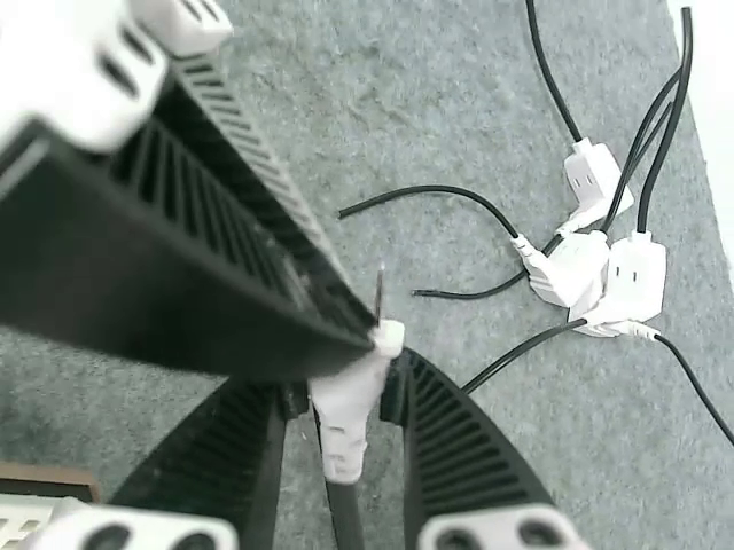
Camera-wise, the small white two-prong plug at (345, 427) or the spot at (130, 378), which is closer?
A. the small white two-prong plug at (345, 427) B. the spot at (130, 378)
A
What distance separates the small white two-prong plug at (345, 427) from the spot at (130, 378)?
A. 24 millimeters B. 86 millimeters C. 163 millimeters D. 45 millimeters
C
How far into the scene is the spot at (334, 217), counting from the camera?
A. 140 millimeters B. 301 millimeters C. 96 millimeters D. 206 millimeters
B
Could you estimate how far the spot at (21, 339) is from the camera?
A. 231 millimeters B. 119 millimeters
A
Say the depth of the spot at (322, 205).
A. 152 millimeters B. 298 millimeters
B
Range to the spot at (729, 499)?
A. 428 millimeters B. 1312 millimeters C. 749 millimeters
A
